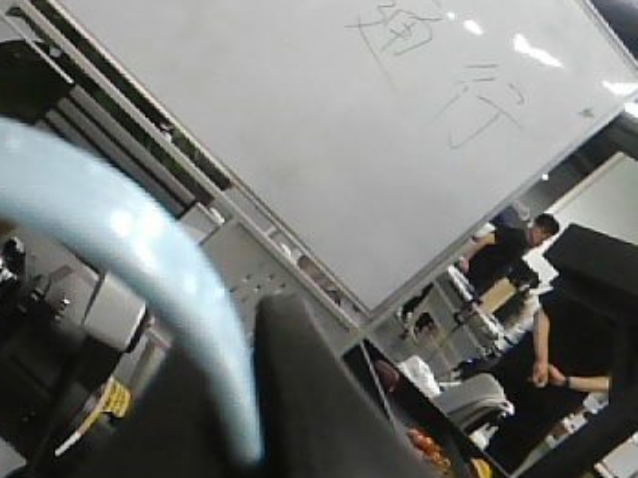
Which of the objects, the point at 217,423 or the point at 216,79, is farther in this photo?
the point at 216,79

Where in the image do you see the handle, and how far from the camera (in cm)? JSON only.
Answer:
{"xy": [52, 190], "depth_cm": 7.5}

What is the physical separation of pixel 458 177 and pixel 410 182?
115mm

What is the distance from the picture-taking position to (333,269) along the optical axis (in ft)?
7.43

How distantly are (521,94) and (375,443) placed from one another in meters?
2.14

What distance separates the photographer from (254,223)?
216.7 cm

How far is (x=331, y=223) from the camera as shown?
2210 mm

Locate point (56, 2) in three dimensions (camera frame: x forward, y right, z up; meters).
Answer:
(1.889, -0.566, 0.507)

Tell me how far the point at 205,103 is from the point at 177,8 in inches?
8.96

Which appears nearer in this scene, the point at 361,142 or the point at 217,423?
the point at 217,423

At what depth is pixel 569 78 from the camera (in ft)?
7.04

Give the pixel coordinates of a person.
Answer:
[548,357]

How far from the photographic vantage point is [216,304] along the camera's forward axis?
0.314 feet

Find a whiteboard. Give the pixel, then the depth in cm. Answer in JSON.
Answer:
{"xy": [328, 6], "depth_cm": 198.1}

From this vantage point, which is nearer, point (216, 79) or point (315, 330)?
point (315, 330)

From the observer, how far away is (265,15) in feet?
6.46

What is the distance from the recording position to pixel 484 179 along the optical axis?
2.22m

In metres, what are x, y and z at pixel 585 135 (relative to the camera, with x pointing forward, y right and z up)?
(2.230, 0.636, 0.252)

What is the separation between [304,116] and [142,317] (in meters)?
1.69

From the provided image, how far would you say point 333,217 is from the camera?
220.5 centimetres
